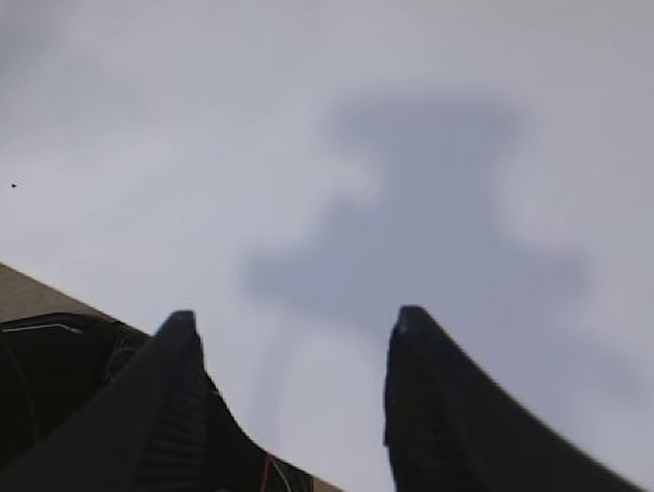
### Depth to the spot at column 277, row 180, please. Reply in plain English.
The camera sees the spot at column 277, row 180 at a depth of 0.366 m.

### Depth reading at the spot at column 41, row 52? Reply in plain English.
Along the camera's viewing axis, the spot at column 41, row 52 is 0.381 m out.

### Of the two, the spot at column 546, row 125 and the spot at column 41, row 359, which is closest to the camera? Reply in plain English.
Of the spot at column 546, row 125 and the spot at column 41, row 359, the camera is closer to the spot at column 546, row 125.

